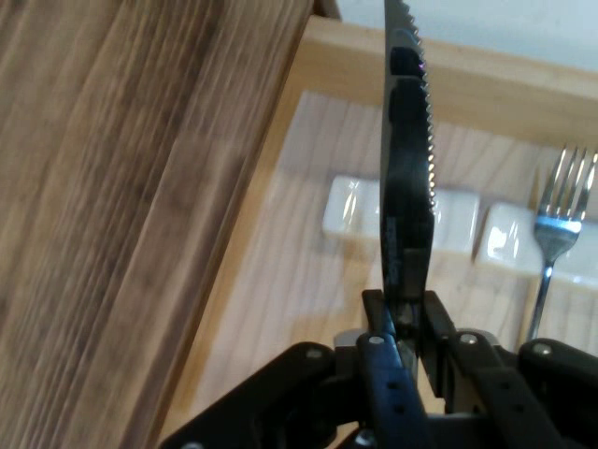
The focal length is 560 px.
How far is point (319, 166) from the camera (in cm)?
43.5
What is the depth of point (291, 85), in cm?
45.1
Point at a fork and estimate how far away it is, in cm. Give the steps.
Location: (557, 228)
Opposite edges: (527, 334), (578, 154)
Span in pixels = √((578 - 527)² + (334 - 154)²) = 187 px
Real span ≈ 12.3 cm
Depth = focal length · real span / span in pixels = 560 · 12.3 / 187 = 36.8 cm
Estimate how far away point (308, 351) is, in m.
0.136
